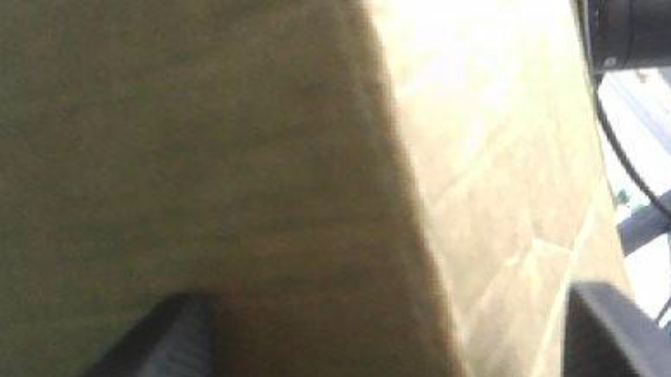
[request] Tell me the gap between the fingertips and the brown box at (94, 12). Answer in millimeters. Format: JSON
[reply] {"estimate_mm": 60}
